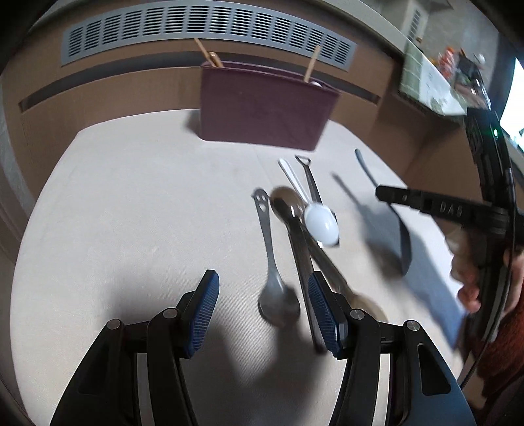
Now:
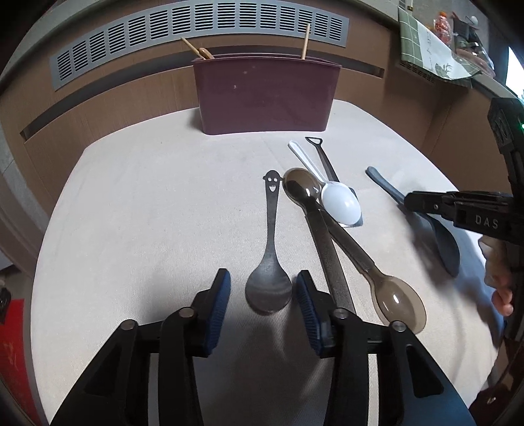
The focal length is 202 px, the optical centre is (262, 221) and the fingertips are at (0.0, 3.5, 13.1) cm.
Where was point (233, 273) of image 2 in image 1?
[220, 278]
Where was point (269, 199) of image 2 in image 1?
[256, 214]
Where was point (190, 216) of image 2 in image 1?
[182, 222]
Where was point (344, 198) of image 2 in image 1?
[325, 219]
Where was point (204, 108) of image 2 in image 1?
[205, 113]
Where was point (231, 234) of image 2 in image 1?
[220, 244]
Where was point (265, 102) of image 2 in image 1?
[263, 116]
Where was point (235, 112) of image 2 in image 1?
[234, 122]
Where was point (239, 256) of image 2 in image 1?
[226, 266]
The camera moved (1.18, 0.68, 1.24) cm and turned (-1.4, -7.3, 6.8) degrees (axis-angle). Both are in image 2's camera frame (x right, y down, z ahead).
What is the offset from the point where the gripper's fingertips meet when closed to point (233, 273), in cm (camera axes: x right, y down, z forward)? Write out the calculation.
Same point in image 1: (220, 278)
Lens distortion: small
With the camera's turn undone = (220, 278) rotated by (1.4, 7.3, -6.8) degrees = (253, 275)
Shift in x = 253 - 233 = 20 px
Pixels from centre = 253 - 262 = -9 px
Depth = (focal length × move right - pixels from centre × move ahead) / shift = (202 × 1.18 - (-9) × 1.24) / 20 = (238.36 - (-11.16)) / 20 = 249.52 / 20 = 12.5 cm
Right of the camera = (x - centre x) × depth / focal length = (233 - 262) × 12.5 / 202 = -1.8 cm
Down from the camera = (y - centre y) × depth / focal length = (273 - 221) × 12.5 / 202 = 3.2 cm
Offset = (right, down, depth) - fingertips = (-1.8, 3.2, 12.5) - (0.0, 3.5, 13.1) = (-1.8, -0.3, -0.6) cm
Between the fingers? yes
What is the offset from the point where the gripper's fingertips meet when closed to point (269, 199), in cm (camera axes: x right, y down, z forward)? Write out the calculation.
Same point in image 1: (256, 214)
Lens distortion: small
With the camera's turn undone = (256, 214) rotated by (1.4, 7.3, -6.8) degrees = (281, 208)
Shift in x = 281 - 269 = 12 px
Pixels from centre = 281 - 262 = 19 px
Depth = (focal length × move right - pixels from centre × move ahead) / shift = (202 × 1.18 - 19 × 1.24) / 12 = (238.36 - 23.56) / 12 = 214.8 / 12 = 17.9 cm
Right of the camera = (x - centre x) × depth / focal length = (269 - 262) × 17.9 / 202 = 0.6 cm
Down from the camera = (y - centre y) × depth / focal length = (199 - 221) × 17.9 / 202 = -1.9 cm
Offset = (right, down, depth) - fingertips = (0.6, -1.9, 17.9) - (0.0, 3.5, 13.1) = (0.6, -5.4, 4.8) cm
Between the fingers? no
